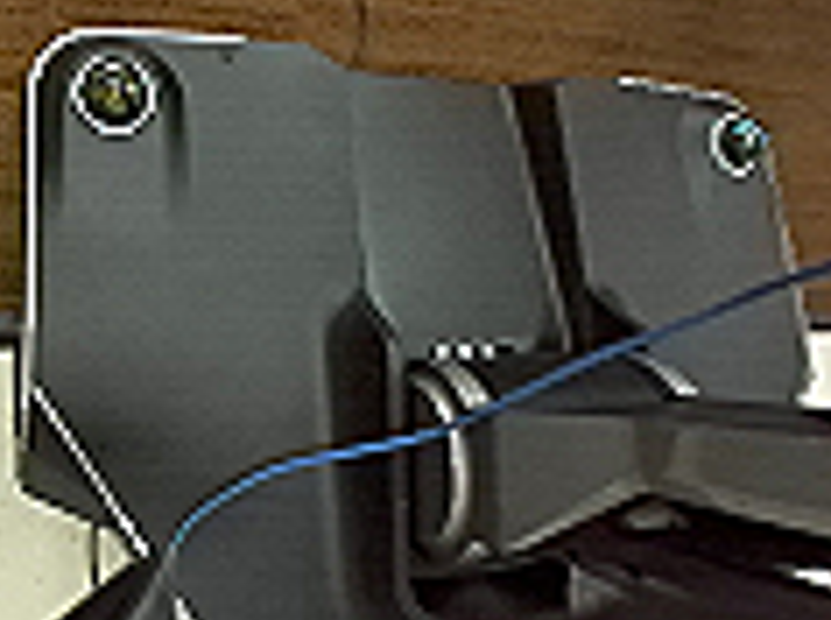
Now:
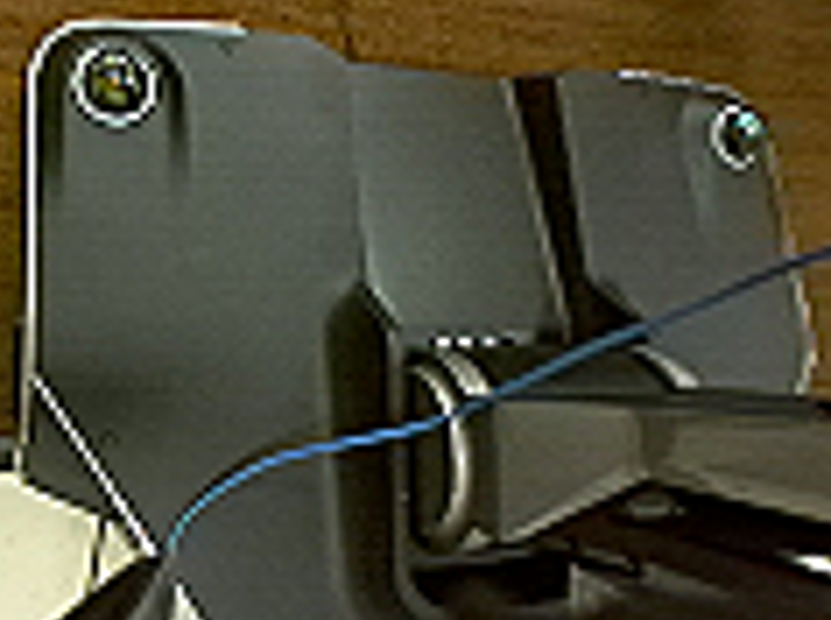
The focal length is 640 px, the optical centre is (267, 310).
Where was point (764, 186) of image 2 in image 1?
[764, 194]
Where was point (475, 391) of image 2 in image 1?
[475, 402]
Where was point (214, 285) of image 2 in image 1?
[214, 295]
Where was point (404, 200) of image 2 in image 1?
[404, 209]
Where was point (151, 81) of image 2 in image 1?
[151, 89]
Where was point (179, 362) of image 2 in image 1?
[178, 373]
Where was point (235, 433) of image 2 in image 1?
[235, 444]
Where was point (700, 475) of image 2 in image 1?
[701, 489]
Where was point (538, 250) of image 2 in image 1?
[538, 259]
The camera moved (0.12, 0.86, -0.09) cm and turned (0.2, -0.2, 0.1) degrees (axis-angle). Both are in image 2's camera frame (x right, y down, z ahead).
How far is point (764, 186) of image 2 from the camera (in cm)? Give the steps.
In image 1: (764, 194)
Lens distortion: small
Without the rotation = (764, 194) rotated by (-0.2, 0.2, -0.1) degrees = (767, 195)
Shift in y = 195 - 186 = 9 px, too small to triangulate
Depth ~ 58.6 cm
